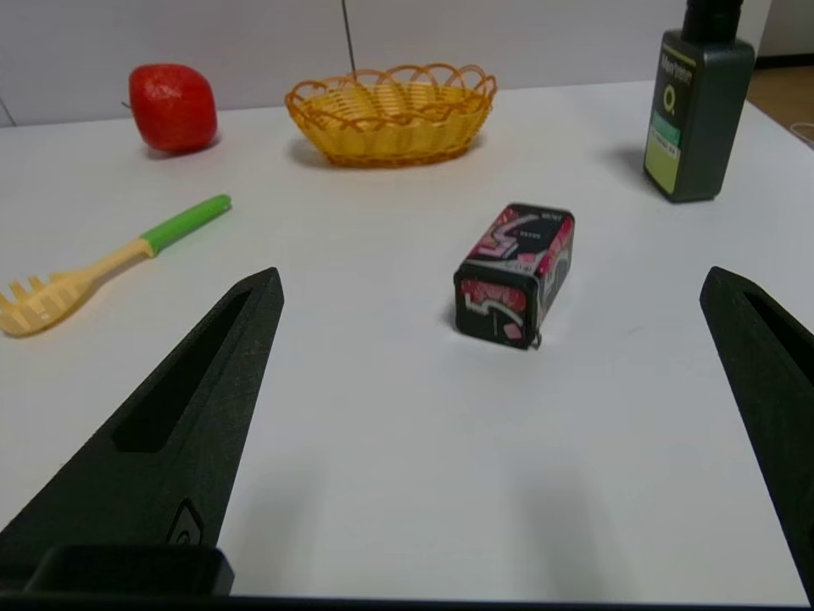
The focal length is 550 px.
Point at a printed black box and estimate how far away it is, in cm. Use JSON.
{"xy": [516, 274], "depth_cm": 25.9}
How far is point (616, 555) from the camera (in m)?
0.198
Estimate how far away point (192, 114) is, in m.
0.505
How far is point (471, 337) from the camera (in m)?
0.295
